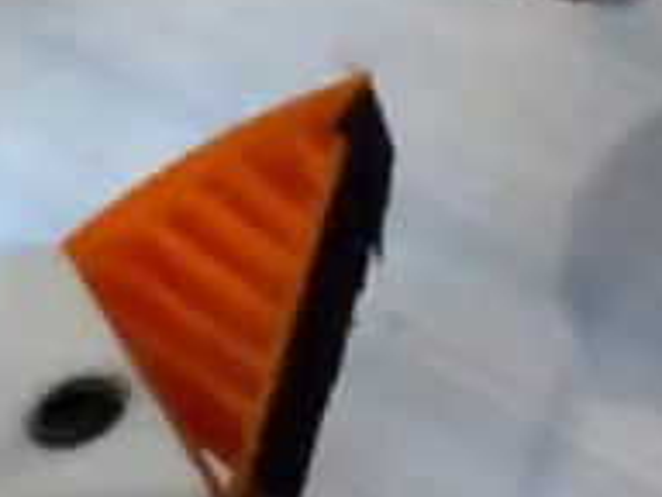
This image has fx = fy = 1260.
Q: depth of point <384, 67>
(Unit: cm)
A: 37.2 cm
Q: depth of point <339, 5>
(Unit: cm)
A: 37.7 cm
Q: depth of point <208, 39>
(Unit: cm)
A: 39.3 cm
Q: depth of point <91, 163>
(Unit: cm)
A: 40.9 cm
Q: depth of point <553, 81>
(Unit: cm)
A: 35.3 cm
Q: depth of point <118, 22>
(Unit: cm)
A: 40.4 cm
